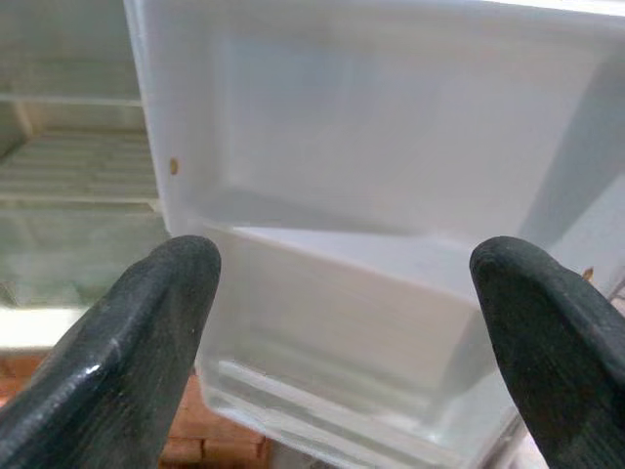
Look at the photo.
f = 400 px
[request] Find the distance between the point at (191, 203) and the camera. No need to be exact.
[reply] Close to 36 centimeters.
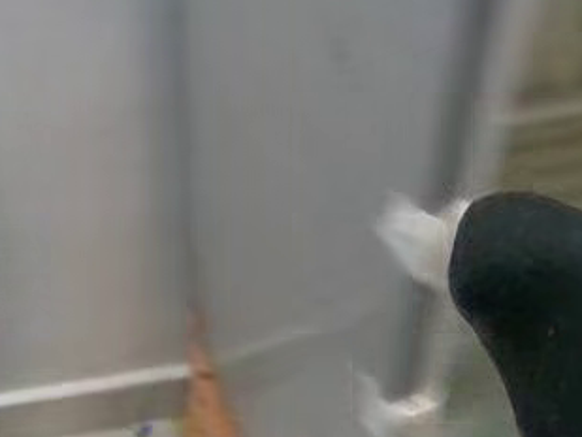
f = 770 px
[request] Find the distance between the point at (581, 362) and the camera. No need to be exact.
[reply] Close to 8 centimeters.
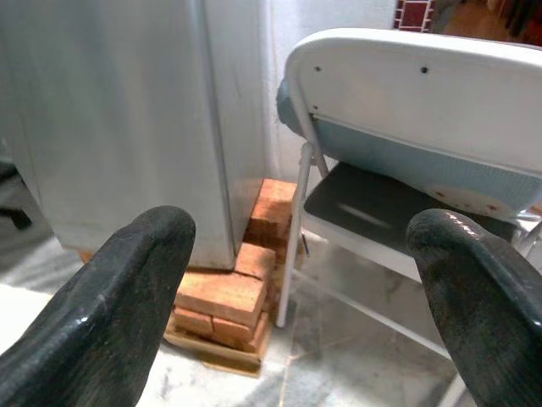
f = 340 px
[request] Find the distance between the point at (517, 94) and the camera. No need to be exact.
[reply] Close to 33 centimeters.
